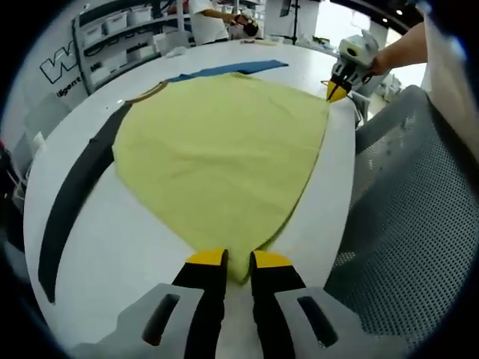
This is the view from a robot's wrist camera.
Range to the yellow garment at (221, 153) in millimeters? Digits only.

186

Find the real distance, not the image one, between the surface at (348, 125) and the yellow garment at (221, 153). I need it in millimeters. Digits only.

247

What's the camera's distance to the surface at (352, 238) in millimeters? Digits only.

126

Depth of the surface at (354, 186) minus depth of the white table at (112, 240) in millimeters? Digits only.

55

Estimate the camera's range to the surface at (341, 187). I need it in millimeters. Digits only.

163

